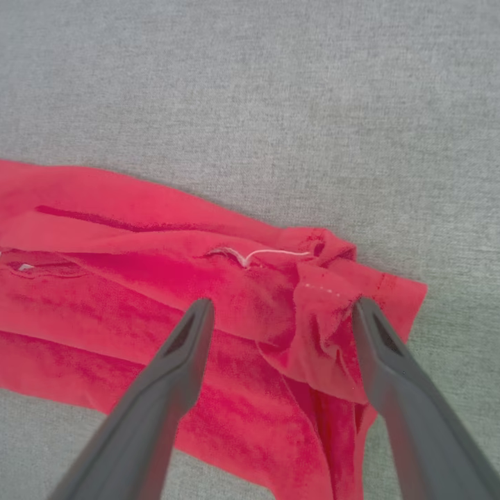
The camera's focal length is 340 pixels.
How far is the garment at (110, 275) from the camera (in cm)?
17.4
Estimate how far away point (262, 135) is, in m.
0.178
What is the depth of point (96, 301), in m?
0.172
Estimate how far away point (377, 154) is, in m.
0.161
